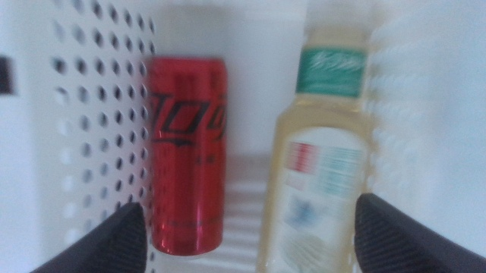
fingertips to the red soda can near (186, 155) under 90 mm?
no
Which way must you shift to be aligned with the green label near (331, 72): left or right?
For the green label near (331, 72), it's right.
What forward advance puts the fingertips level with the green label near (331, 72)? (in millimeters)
Roughly 100 mm ahead of the tips.
